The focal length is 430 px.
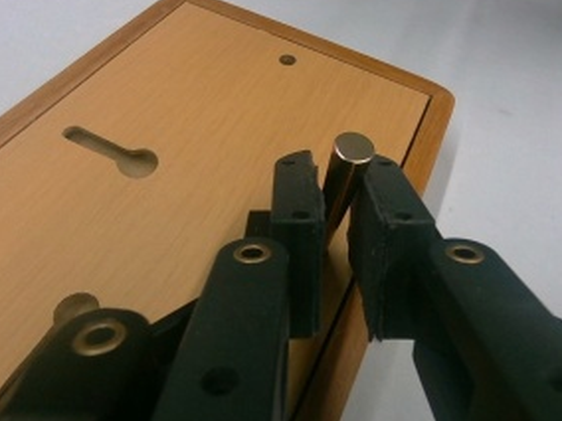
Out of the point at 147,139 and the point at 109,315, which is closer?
the point at 109,315

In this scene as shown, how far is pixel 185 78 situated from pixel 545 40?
0.651ft

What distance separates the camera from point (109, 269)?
104mm

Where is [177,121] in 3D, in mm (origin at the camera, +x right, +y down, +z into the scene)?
(-32, -27, 133)

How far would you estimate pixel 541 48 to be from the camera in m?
0.218

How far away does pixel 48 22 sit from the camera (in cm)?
19.0

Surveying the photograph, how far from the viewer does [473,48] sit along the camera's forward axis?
21.2 centimetres

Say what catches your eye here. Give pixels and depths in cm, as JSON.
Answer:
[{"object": "wooden board", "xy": [84, 198], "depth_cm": 11.5}, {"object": "metal pin", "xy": [347, 172], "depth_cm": 8.4}]

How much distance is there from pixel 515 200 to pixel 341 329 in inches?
3.79

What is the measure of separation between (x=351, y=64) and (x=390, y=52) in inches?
2.27

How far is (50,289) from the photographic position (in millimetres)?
101

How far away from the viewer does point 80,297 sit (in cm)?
9.8

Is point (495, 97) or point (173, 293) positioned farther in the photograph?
point (495, 97)

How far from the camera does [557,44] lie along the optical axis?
223 mm

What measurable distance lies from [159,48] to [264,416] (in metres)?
0.142

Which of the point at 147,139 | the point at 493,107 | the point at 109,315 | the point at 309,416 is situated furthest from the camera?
the point at 493,107

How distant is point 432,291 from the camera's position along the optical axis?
0.063 metres

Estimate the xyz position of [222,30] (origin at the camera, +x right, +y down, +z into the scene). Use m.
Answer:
(-0.022, -0.067, 0.160)
